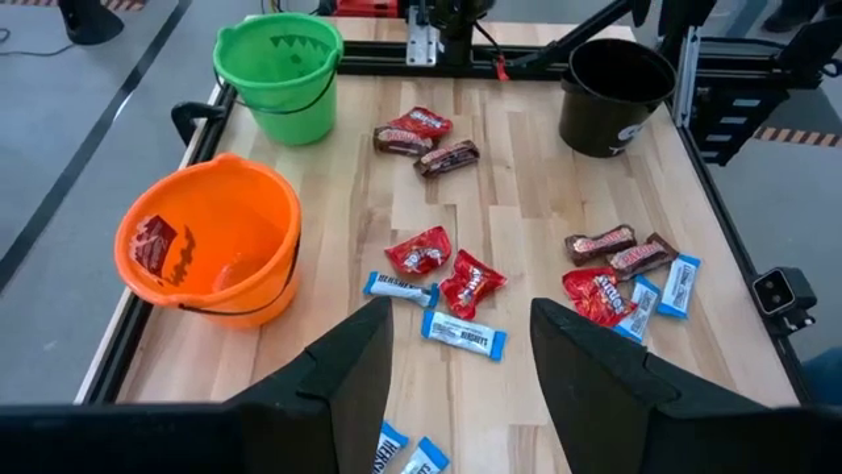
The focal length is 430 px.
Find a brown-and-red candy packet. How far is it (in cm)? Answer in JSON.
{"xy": [475, 281], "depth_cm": 50.4}
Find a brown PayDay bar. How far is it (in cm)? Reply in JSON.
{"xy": [586, 248], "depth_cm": 53.3}
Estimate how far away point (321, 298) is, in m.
0.508
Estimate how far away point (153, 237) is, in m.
0.428
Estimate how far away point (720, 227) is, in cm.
58.2
